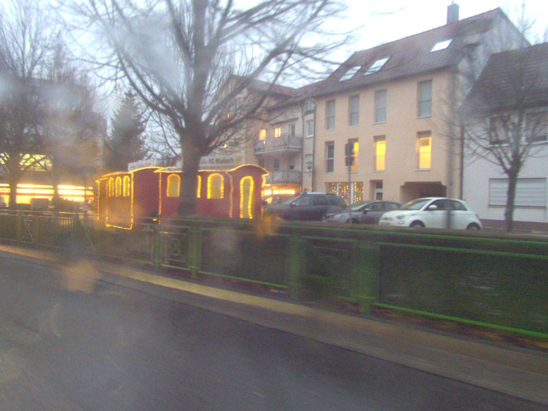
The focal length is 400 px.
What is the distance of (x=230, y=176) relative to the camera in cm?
1111

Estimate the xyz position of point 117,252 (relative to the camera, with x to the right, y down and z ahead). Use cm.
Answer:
(-336, 98, 844)

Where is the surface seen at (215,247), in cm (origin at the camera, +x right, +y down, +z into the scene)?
(-96, 65, 647)

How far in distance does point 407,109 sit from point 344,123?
455 cm

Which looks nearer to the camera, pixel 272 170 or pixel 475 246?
pixel 475 246

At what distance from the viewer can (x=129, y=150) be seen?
74.9 feet

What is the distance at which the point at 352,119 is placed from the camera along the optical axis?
1083 inches

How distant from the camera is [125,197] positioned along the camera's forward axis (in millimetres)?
13456

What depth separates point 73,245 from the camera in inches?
352

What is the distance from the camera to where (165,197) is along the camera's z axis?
40.6ft

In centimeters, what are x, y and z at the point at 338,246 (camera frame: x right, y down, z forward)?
(80, 50, 512)

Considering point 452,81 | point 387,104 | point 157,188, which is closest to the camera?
point 452,81

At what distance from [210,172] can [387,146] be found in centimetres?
1659

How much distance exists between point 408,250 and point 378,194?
22.9m

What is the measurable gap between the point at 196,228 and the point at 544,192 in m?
19.3

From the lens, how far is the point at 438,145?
2299 cm

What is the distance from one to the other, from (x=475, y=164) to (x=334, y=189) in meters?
9.68

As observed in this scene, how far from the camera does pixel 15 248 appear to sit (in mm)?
9993

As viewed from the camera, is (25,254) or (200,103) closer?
(200,103)

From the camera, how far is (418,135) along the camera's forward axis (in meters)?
24.2

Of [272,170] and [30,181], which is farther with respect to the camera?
[30,181]

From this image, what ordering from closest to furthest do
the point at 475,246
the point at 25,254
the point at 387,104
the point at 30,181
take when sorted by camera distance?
1. the point at 475,246
2. the point at 25,254
3. the point at 387,104
4. the point at 30,181

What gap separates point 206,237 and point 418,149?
805 inches
